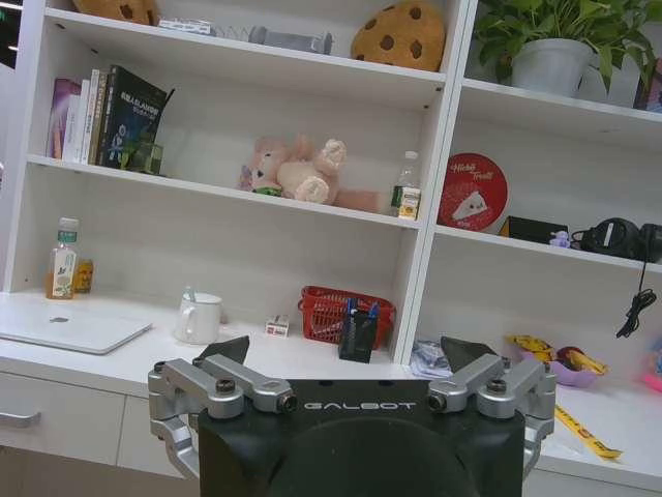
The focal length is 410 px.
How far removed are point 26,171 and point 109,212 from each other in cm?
26.4

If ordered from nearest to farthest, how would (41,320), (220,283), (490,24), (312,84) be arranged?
1. (41,320)
2. (490,24)
3. (312,84)
4. (220,283)

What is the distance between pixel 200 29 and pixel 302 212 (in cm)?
54.5

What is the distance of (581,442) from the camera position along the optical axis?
2.328ft

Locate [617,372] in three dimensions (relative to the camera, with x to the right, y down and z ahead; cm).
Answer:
(86.9, 36.4, 120.5)

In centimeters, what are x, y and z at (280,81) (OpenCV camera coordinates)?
(-12.8, -46.4, 110.1)

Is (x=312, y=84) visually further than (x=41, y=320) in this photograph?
Yes

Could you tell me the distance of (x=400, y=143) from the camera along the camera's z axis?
117.4 cm

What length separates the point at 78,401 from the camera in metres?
0.649

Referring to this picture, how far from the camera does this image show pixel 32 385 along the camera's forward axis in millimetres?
650

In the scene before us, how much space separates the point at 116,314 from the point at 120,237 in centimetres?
32.4

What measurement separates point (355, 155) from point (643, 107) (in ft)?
2.408

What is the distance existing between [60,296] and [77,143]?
388mm

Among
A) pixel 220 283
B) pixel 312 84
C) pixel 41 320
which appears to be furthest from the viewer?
pixel 220 283

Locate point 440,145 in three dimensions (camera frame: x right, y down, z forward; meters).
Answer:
(0.262, -0.246, 0.941)

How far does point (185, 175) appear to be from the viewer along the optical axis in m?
1.196

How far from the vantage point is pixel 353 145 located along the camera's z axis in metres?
1.178

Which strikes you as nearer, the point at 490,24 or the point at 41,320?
the point at 41,320

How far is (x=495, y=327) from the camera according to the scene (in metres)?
1.207

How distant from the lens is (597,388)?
1.061 m

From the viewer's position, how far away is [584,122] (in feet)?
3.328

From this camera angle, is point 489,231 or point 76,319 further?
point 489,231

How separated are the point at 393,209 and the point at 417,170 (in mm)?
119
